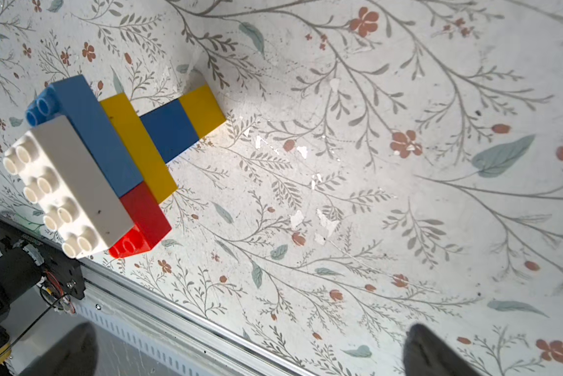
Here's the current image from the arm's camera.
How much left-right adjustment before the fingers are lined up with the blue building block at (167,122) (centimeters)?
I'd say 5.9 cm to the left.
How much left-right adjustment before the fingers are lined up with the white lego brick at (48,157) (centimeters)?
I'd say 9.6 cm to the left.
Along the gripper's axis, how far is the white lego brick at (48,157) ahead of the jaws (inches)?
I'd say 2.9 in.
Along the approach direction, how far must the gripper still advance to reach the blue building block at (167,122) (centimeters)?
Close to 14.1 cm.
